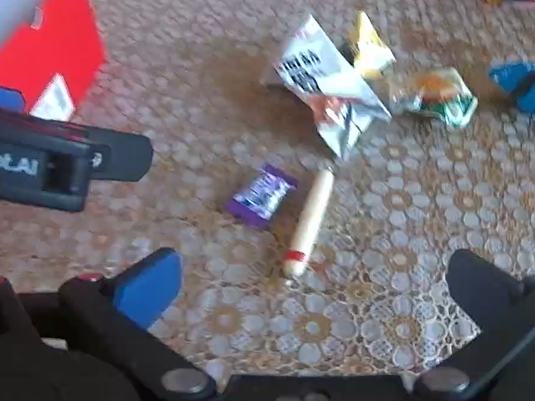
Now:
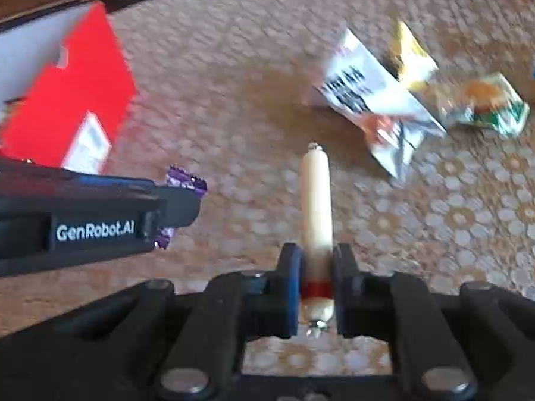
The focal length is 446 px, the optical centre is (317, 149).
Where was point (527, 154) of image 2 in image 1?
[472, 146]
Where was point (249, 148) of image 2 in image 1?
[205, 119]
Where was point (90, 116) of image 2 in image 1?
[58, 78]
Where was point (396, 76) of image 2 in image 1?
[351, 62]
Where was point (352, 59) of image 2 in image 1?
[311, 43]
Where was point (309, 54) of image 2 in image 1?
[274, 38]
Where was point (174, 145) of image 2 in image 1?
[134, 112]
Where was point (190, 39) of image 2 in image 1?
[163, 16]
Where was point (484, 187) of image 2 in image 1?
[425, 173]
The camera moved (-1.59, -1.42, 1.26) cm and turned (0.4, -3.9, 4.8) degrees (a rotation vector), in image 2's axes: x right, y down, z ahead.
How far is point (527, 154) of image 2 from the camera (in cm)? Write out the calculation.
Same point in image 1: (472, 146)
Lens distortion: too large to triangulate
Depth ≈ 30.3 cm
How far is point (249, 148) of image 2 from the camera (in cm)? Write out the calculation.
Same point in image 1: (205, 119)
Lens distortion: small
Without the rotation = (205, 119) rotated by (-0.4, 3.9, -4.8) degrees = (235, 131)
Shift in y = 131 − 148 = -17 px
Pixels from centre = 131 − 149 = -18 px
Depth = (focal length × move down − pixels from centre × move ahead) ÷ shift = (446 × (-1.42) − (-18) × 1.26) ÷ (-17) = (-633.32 − (-22.68)) ÷ (-17) = -610.64 ÷ (-17) = 35.9 cm
